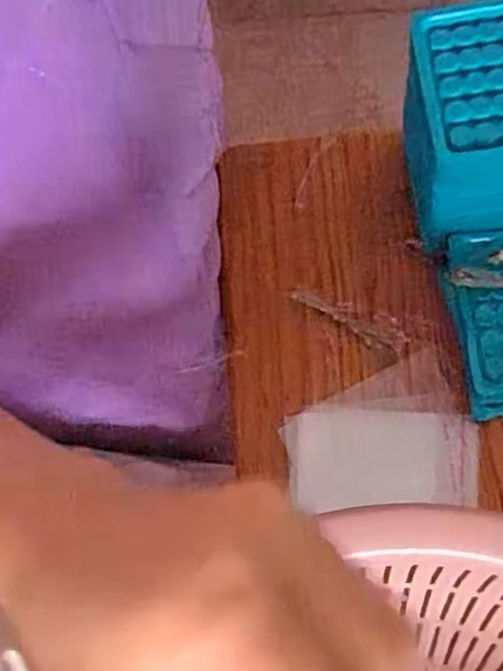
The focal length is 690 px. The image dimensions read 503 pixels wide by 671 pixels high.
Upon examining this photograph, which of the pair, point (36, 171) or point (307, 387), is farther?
point (307, 387)

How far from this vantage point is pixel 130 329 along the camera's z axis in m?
0.354

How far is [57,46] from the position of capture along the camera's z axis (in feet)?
0.758

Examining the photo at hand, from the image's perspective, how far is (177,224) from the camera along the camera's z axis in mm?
318

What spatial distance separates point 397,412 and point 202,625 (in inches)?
10.31

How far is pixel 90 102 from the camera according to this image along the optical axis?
24.9 centimetres

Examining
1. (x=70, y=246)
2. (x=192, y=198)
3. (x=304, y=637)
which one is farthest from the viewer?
(x=192, y=198)

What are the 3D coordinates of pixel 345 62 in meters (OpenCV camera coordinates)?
(0.157, -0.438, 1.180)

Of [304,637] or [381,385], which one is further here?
[381,385]

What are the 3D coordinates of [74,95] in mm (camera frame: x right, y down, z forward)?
(-58, -78, 246)

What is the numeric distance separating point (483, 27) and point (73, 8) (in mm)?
225

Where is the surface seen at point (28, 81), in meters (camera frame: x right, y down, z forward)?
(-0.071, -0.080, 0.241)

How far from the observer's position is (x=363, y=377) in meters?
0.384

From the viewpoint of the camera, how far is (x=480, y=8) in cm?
36.1

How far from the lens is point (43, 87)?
0.243m

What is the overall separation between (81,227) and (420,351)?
0.625 feet

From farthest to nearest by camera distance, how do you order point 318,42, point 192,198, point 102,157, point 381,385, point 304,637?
point 318,42, point 381,385, point 192,198, point 102,157, point 304,637

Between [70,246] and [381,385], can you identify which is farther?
[381,385]

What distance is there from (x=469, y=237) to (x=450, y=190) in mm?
45

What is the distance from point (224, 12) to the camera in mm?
1187

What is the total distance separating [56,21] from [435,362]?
245 millimetres

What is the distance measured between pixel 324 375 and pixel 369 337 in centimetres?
3.3

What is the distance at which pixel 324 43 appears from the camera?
1.178 m
